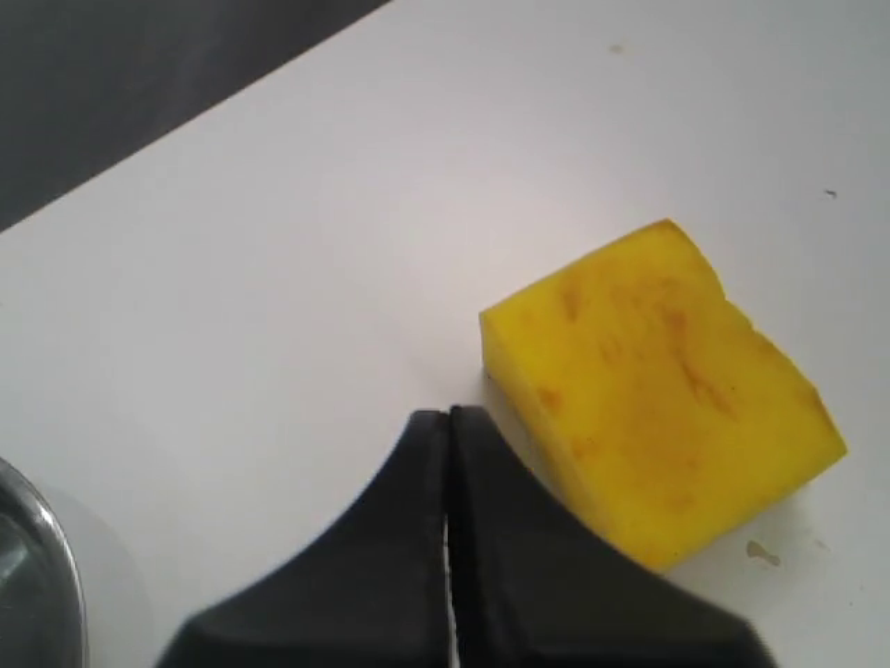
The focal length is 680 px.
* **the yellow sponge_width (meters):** 0.100
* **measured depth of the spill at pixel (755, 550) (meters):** 0.301
